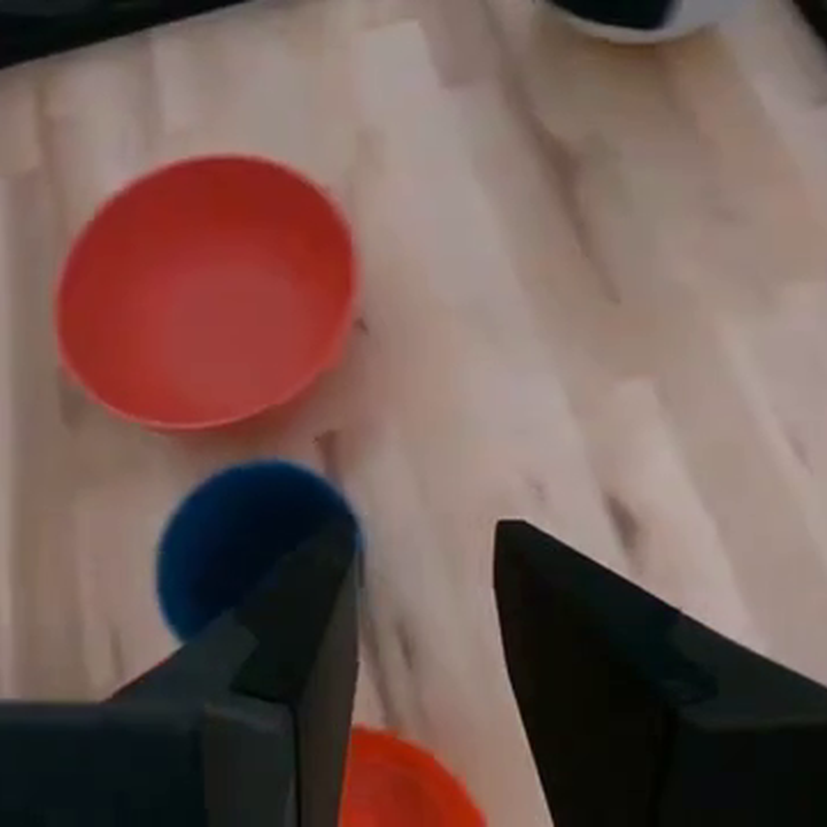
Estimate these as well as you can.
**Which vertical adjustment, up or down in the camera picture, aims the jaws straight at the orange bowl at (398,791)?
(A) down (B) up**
A

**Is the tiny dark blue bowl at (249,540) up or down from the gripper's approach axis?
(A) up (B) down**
B

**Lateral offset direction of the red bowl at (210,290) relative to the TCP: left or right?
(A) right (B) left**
B

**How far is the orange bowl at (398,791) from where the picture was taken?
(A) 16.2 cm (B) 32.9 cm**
B

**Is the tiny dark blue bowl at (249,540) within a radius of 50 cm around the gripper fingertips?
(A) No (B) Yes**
B

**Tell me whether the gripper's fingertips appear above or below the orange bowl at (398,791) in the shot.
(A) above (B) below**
A

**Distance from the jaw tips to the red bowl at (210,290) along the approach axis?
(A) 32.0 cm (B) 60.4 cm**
A

